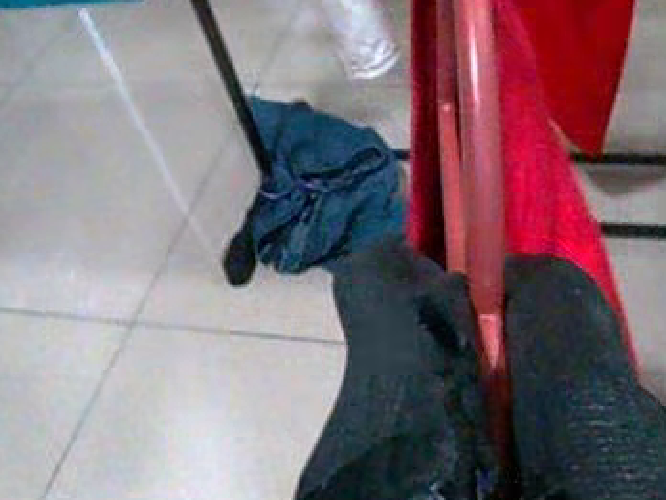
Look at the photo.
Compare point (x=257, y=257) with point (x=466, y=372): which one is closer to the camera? point (x=466, y=372)
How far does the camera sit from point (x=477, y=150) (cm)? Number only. 8.9
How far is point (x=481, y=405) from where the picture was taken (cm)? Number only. 6.8
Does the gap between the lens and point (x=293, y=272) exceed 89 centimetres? Yes
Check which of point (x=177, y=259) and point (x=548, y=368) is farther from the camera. point (x=177, y=259)
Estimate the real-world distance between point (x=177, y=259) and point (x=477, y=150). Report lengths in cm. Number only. 116.6
